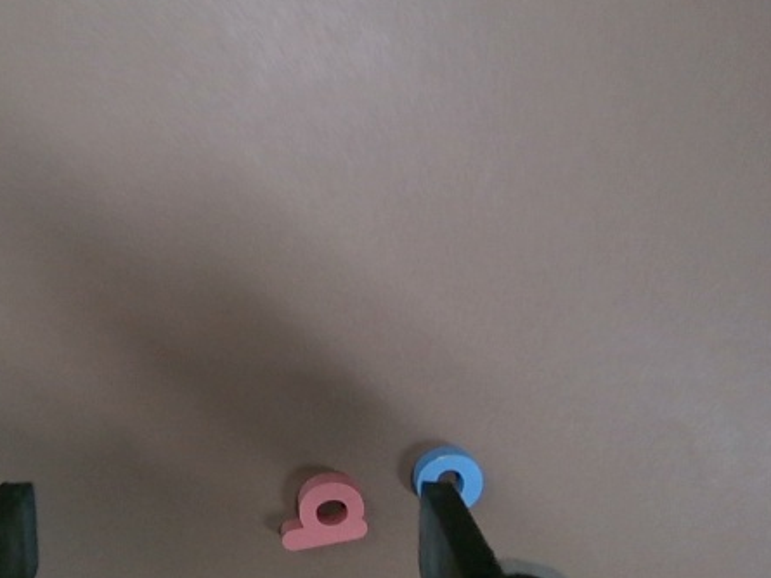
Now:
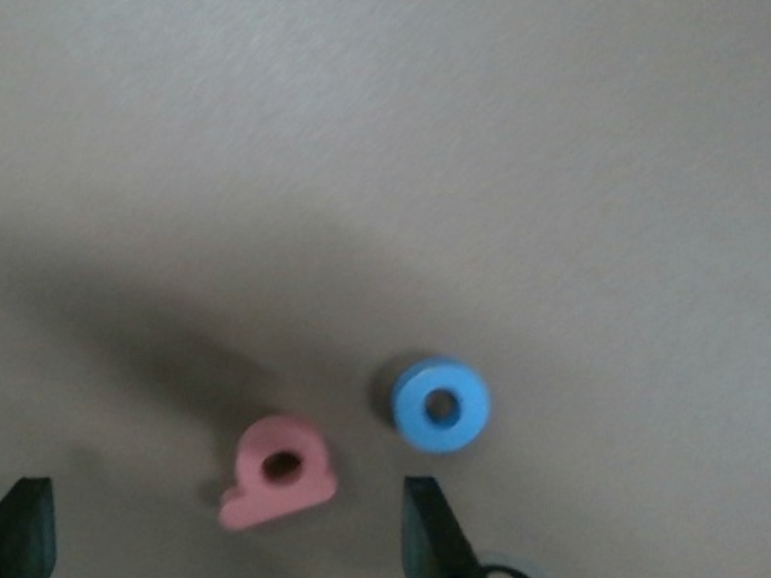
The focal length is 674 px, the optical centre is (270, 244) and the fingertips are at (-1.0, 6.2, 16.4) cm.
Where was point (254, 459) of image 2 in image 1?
[312, 502]
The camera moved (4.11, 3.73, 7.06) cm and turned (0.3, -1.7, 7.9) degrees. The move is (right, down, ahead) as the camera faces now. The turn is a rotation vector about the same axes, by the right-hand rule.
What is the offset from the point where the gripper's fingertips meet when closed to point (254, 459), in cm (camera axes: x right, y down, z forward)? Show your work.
Match in image 1: (312, 502)
Lens distortion: small
Without the rotation = (312, 502) rotated by (-0.3, 1.7, -7.9) degrees = (368, 497)
Parallax in x = 368 − 254 = 114 px
Pixels from centre = 368 − 270 = 98 px
Depth = (focal length × move right − pixels from centre × move ahead) ÷ parallax = (674 × 4.11 − 98 × 7.06) ÷ 114 = (2770.14 − 691.88) ÷ 114 = 2078.26 ÷ 114 = 18.2 cm
Right of the camera = (x − centre x) × depth ÷ focal length = (254 − 270) × 18.2 ÷ 674 = -0.4 cm
Down from the camera = (y − centre y) × depth ÷ focal length = (459 − 244) × 18.2 ÷ 674 = 5.8 cm
From the fingertips = (right, down, depth) − fingertips = (-0.4, 5.8, 18.2) − (-1.0, 6.2, 16.4) = (0.6, -0.4, 1.8) cm
Between the fingers? no
